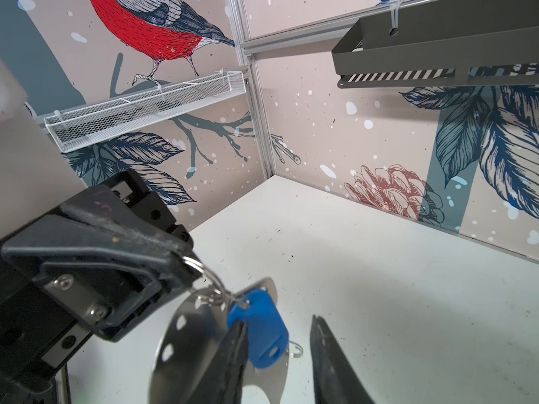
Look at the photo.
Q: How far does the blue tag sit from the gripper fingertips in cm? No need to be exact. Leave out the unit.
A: 1
